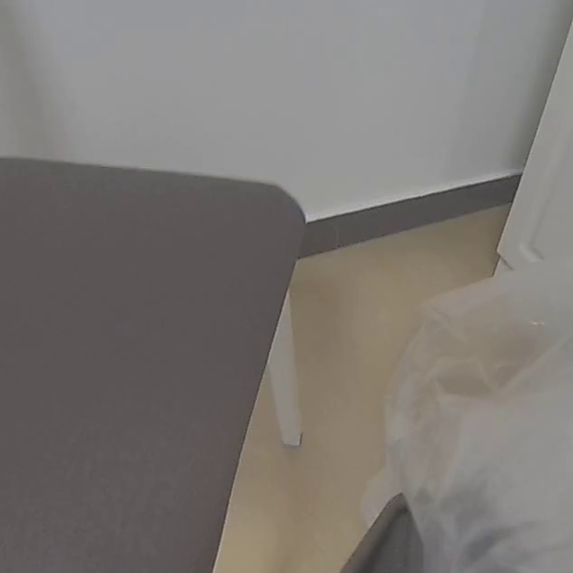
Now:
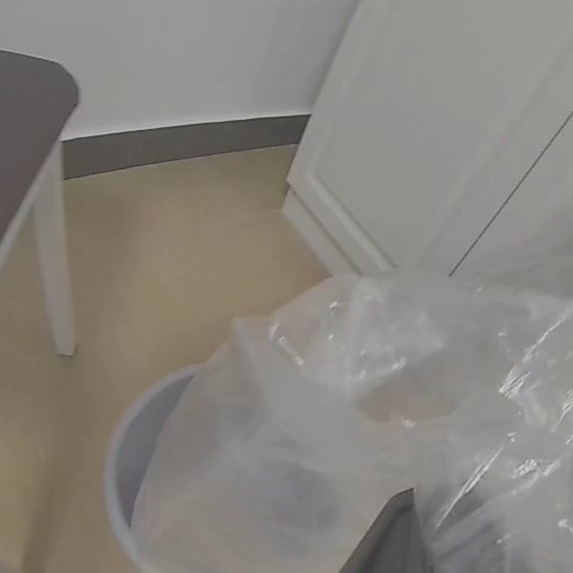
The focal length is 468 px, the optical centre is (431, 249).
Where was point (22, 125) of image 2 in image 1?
[254, 263]
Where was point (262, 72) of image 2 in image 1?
[460, 140]
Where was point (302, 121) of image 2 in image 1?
[513, 182]
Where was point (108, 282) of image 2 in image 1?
[328, 367]
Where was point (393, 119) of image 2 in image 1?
out of view
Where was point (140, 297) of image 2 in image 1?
[361, 381]
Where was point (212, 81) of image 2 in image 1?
[413, 156]
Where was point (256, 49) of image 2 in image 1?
[452, 119]
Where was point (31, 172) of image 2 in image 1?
[272, 317]
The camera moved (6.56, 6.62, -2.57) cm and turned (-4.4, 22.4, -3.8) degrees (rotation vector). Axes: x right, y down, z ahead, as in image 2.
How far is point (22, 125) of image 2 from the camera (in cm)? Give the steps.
In image 1: (254, 263)
Lens distortion: too large to triangulate
Depth by eye ≈ 26.9 cm
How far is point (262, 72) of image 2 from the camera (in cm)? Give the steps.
In image 1: (460, 140)
Lens distortion: too large to triangulate
Depth by eye ≈ 93.3 cm
